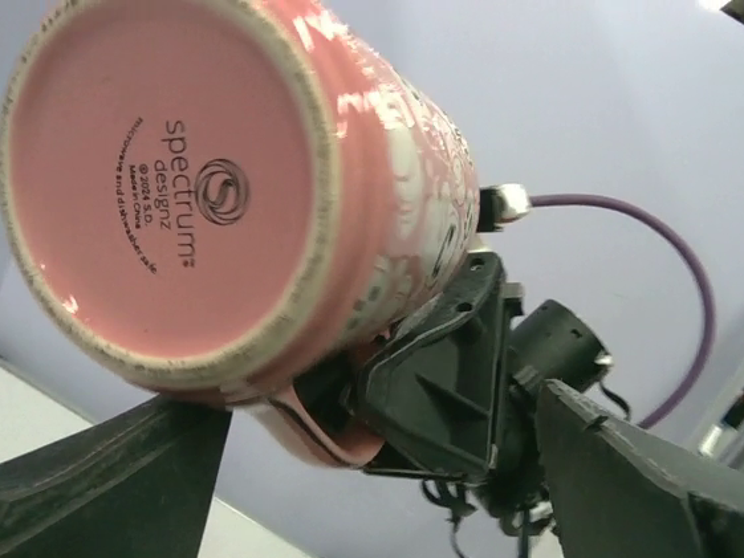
<question>Does the pale pink faceted mug seen at [238, 182] appear on the left or right relative to the tool tip?</question>
<answer>left</answer>
